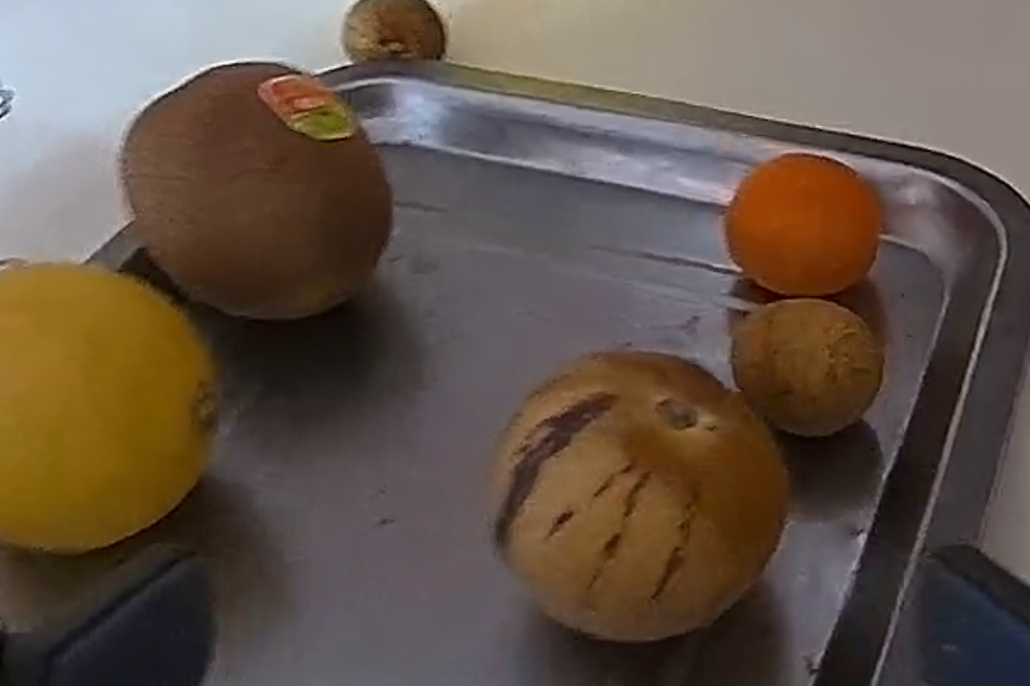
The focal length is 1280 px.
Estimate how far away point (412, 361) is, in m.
0.27
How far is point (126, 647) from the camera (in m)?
0.10
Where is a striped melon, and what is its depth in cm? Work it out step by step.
Pixel: (640, 494)
Opposite edges: (543, 381), (729, 608)
Apparent size = √((729 − 543)² + (608 − 381)²) = 293 px
Actual size ≈ 4.7 cm
Depth = focal length × actual size ÷ apparent size = 1280 × 4.7 ÷ 293 = 20.5 cm
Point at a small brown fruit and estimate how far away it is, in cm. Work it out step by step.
Pixel: (807, 366)
Opposite edges: (732, 368), (884, 368)
Apparent size = 884 − 732 = 152 px
Actual size ≈ 2.9 cm
Depth = focal length × actual size ÷ apparent size = 1280 × 2.9 ÷ 152 = 24.4 cm
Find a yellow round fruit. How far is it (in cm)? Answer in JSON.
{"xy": [62, 405], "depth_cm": 20.6}
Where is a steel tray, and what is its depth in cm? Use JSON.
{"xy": [552, 210], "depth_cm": 30.9}
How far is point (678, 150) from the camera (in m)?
0.31
